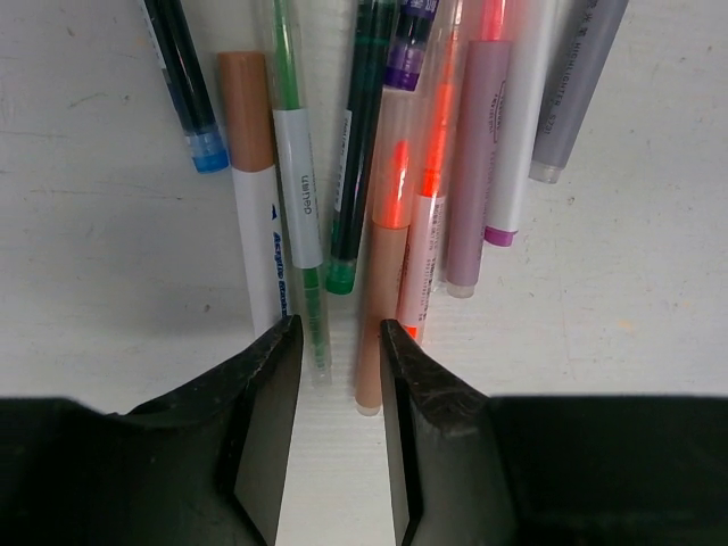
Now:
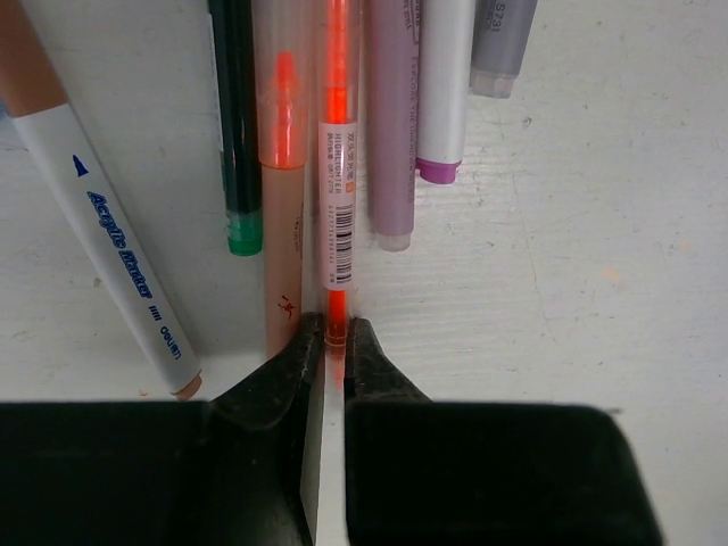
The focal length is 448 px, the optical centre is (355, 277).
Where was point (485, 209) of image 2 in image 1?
[530, 267]
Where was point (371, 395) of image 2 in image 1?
on the gripper
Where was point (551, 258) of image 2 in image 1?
[578, 309]
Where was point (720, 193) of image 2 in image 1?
[716, 264]
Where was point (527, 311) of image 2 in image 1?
[554, 351]
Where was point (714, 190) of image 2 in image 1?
[712, 261]
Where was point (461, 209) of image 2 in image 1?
[511, 265]
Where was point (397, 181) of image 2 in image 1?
[469, 243]
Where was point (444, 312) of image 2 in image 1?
[487, 349]
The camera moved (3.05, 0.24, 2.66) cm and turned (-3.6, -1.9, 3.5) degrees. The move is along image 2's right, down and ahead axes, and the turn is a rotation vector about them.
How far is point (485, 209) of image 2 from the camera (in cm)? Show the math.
Match in image 1: (530, 267)
Lens distortion: small
Without the rotation = (530, 267) rotated by (3.6, 1.9, -3.5) degrees = (546, 227)
Disparity in x = 546 - 485 = 61 px
Pixels from centre = 546 - 355 = 191 px
Depth = (focal length * move right - pixels from centre * move ahead) / disparity = (448 * 3.05 - 191 * 2.66) / 61 = (1366.4 - 508.06) / 61 = 858.34 / 61 = 14.1 cm
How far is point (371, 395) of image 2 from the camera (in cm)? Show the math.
Match in image 1: it moves with the camera, so can't triangulate
Estimated depth ≈ 8.3 cm
